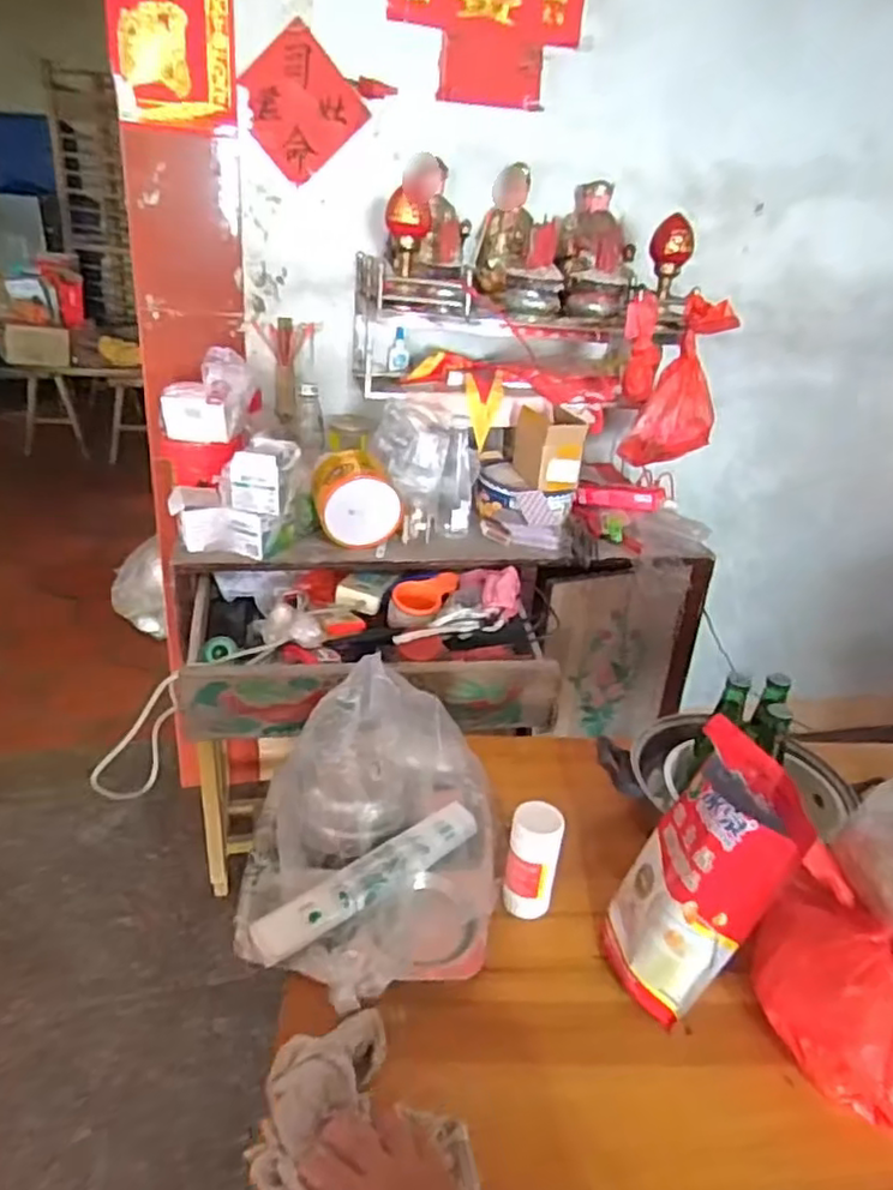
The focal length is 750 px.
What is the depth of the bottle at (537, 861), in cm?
78.7
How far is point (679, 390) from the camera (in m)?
1.39
